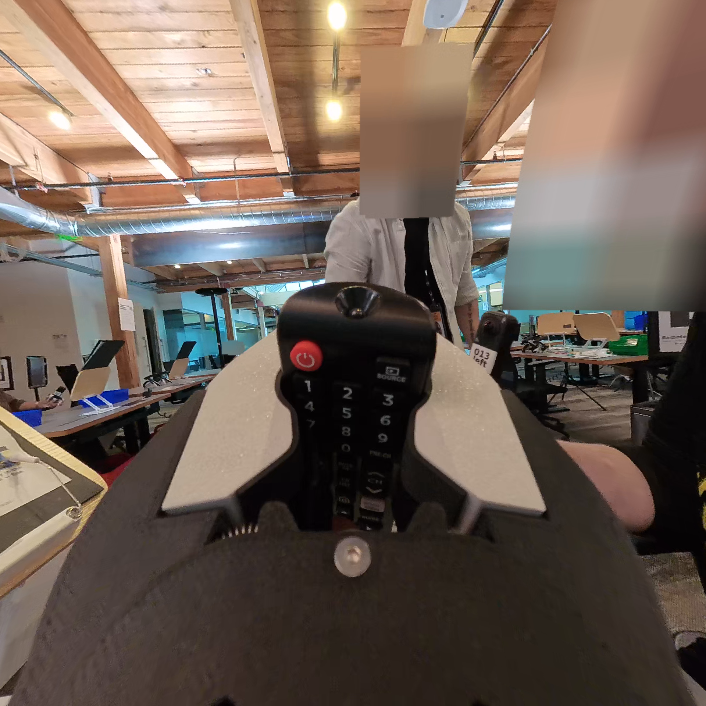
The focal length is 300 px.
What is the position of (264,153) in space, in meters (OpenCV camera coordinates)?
(-1.093, -2.460, 3.646)

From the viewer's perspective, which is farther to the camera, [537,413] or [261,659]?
[537,413]

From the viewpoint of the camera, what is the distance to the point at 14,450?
0.290 meters

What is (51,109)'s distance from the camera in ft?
8.887

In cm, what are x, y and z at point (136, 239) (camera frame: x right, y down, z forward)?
(-310.6, -163.6, 425.8)

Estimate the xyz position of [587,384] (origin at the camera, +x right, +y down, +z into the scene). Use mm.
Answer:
(3242, 430, 4097)

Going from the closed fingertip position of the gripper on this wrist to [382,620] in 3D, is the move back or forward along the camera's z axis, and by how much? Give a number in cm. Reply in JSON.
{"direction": "back", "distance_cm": 10.1}

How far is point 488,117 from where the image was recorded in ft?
11.156

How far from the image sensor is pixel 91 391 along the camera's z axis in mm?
2272

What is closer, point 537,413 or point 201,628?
point 201,628

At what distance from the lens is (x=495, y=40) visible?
2522 mm

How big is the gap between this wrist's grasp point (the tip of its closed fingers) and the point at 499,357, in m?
0.295

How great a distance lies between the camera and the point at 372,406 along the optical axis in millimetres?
89

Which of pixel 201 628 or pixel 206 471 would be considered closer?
pixel 201 628

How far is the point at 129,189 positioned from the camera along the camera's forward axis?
152.32 inches

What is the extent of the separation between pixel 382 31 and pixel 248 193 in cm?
238.2

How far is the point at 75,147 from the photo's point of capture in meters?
3.242

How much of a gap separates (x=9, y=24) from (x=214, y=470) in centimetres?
380.1

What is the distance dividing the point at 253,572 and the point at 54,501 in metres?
0.362

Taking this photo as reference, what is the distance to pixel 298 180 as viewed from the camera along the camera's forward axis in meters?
4.019

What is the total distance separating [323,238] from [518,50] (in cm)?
276.7

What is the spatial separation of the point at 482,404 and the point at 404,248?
1.718 ft

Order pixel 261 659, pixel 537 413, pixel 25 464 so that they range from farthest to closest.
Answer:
pixel 537 413 → pixel 25 464 → pixel 261 659

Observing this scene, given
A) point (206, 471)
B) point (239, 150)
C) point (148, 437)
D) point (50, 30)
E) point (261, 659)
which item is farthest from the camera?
point (239, 150)

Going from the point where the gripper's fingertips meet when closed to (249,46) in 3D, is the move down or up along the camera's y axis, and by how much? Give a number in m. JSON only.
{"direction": "up", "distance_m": 2.043}

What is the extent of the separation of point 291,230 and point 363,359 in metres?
4.704

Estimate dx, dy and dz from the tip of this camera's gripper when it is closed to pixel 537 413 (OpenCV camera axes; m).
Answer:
(1.739, 0.576, 2.646)
